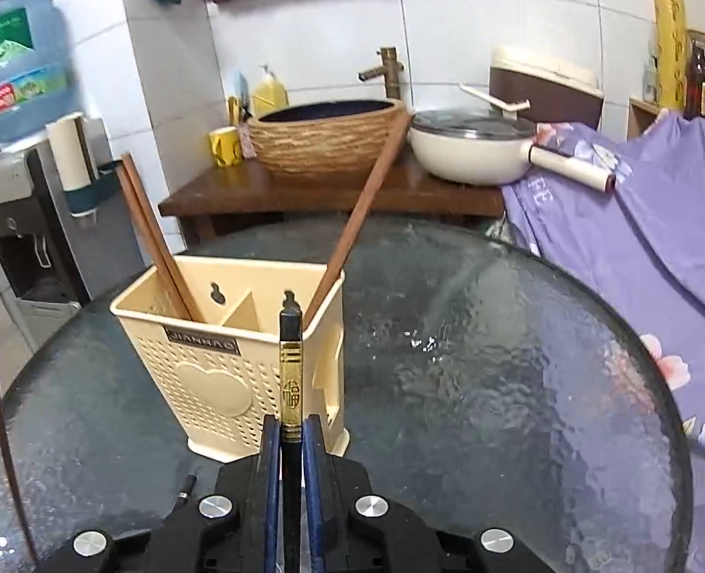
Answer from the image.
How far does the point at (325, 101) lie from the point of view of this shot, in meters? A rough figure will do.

1.08 m

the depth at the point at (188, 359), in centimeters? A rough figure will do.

23 cm

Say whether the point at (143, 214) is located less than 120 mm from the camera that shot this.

no

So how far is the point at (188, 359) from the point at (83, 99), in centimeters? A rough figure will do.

102 cm

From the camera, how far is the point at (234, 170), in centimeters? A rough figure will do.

108 cm

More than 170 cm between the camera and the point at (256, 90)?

no

